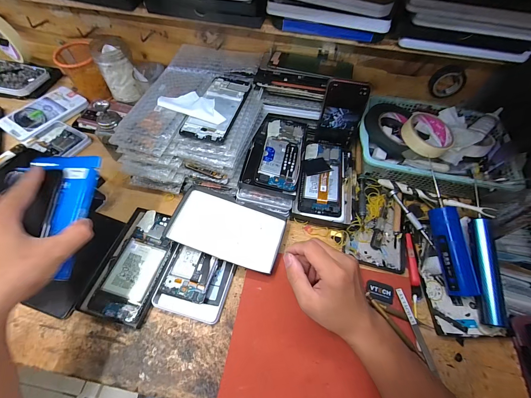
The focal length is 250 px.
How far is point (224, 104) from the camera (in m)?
0.40
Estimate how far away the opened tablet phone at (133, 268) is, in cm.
38.4
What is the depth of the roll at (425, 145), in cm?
45.3
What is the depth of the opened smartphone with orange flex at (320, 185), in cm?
45.9
